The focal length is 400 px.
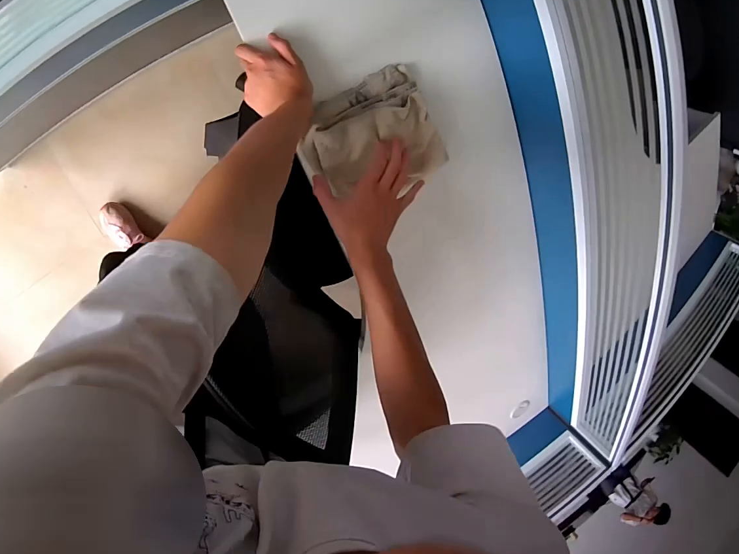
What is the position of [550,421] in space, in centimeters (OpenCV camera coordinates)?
(62.8, 51.6, 124.4)

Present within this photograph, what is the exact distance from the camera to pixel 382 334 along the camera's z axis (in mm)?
519

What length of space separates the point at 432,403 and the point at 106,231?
1181 mm

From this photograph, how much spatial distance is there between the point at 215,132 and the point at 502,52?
580 millimetres

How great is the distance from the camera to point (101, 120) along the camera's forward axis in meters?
0.94

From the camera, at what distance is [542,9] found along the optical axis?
47.2 centimetres

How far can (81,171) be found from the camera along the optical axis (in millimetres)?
1023

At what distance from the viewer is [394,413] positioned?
1.639 feet

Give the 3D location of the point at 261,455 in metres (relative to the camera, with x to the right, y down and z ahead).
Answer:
(-0.166, 0.292, 0.587)

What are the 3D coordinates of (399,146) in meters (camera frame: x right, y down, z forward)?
(0.047, -0.193, 0.580)

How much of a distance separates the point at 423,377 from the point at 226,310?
0.33 m

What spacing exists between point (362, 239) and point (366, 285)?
0.211 feet

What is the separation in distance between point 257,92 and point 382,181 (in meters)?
0.22

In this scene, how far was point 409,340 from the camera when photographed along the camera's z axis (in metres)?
0.52

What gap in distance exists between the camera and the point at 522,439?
1.19 metres

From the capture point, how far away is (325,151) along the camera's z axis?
564 mm

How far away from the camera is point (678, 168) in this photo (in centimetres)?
42.6
